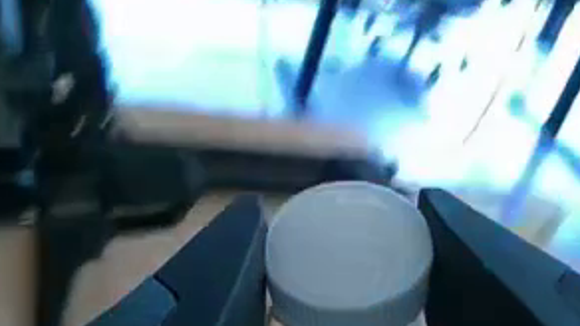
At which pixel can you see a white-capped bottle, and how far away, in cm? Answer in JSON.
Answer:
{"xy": [346, 287], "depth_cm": 9.1}

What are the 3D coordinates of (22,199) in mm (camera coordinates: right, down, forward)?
(-107, 14, 257)

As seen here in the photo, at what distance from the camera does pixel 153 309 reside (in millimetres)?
68

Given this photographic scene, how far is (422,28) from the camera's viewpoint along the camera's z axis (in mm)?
3758

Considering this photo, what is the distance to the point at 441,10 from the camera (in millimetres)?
3716

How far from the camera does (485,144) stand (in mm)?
2970

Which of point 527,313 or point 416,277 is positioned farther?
point 416,277

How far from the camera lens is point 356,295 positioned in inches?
3.54

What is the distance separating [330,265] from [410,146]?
9.016 feet

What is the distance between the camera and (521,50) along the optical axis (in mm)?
3919

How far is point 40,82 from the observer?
0.752 ft

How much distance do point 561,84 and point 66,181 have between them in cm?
378.1

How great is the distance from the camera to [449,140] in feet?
9.568

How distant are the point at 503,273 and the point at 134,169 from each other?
226 mm

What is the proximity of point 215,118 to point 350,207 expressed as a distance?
27.11 inches

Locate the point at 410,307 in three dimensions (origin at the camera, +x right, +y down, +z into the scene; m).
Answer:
(0.017, 0.020, 0.093)

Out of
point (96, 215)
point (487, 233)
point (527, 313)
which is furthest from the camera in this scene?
point (96, 215)

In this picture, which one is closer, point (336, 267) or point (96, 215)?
point (336, 267)
